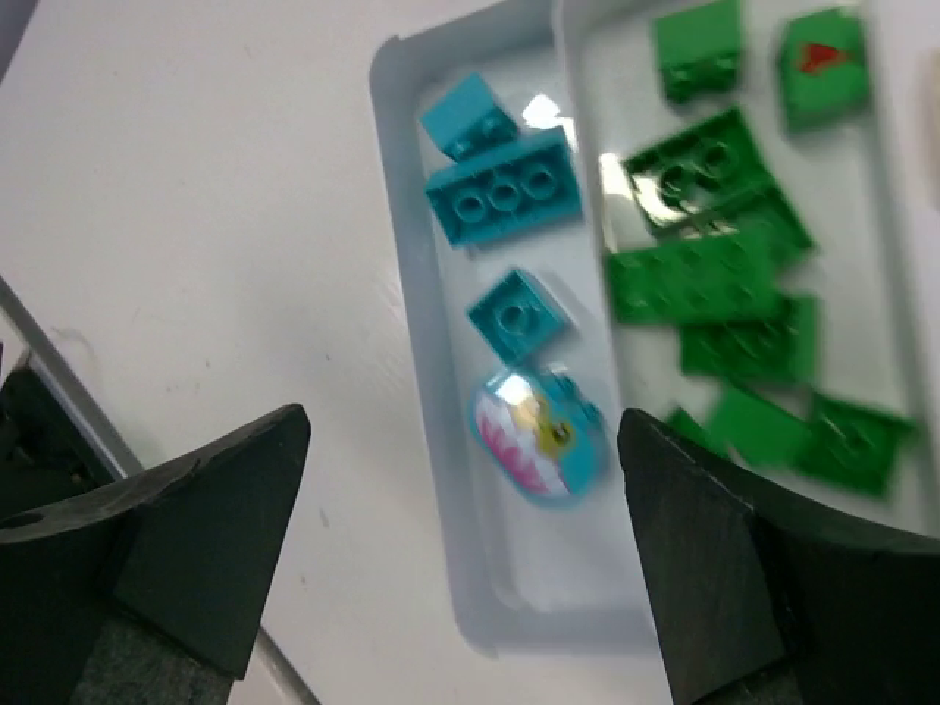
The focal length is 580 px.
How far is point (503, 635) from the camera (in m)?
0.254
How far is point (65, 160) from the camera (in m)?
0.380
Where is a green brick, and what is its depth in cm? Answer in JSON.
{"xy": [699, 47], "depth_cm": 20.7}
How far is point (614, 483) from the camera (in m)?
0.258
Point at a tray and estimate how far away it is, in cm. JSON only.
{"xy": [544, 579], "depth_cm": 27.3}
